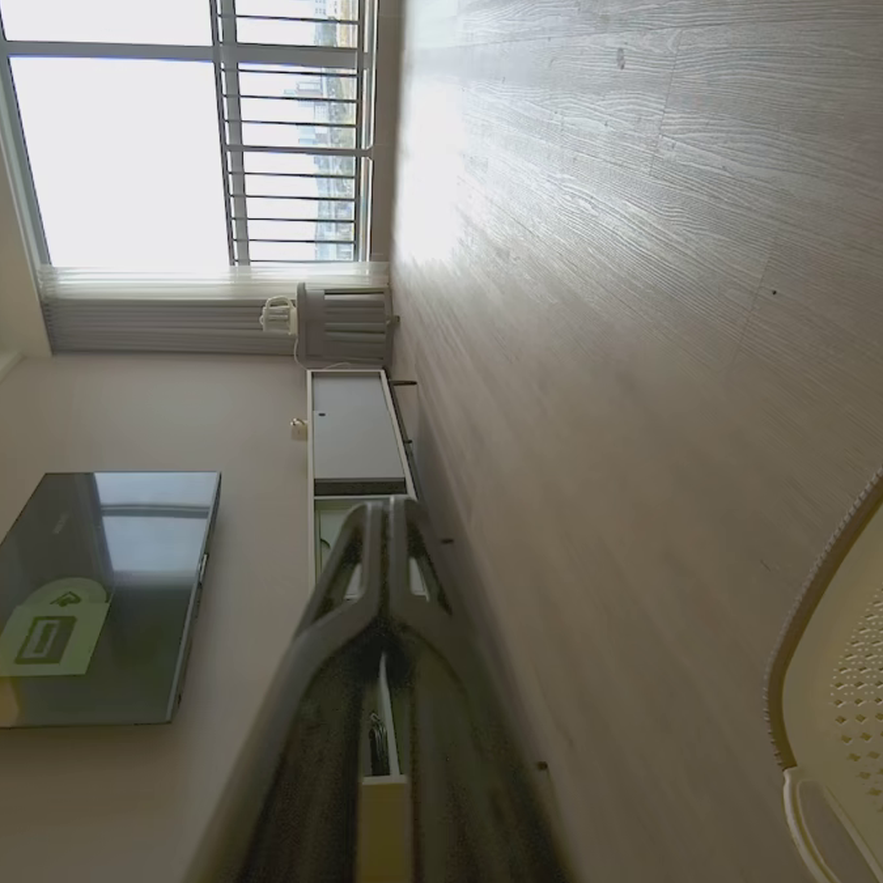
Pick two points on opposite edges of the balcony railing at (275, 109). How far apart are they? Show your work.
Actual size ≈ 86.4 cm
Endpoints: (220, 109), (370, 109)
Apparent size = 370 − 220 = 150 px
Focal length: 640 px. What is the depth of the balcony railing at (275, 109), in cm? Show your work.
Distance from the camera = focal length × actual size ÷ apparent size = 640 × 86.4 ÷ 150 = 368.6 cm
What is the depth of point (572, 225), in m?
1.210
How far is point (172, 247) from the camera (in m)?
4.017
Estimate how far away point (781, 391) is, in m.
0.672
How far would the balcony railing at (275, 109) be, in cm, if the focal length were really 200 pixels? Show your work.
Distance from the camera = focal length × actual size ÷ apparent size = 200 × 86.4 ÷ 150 = 115.2 cm
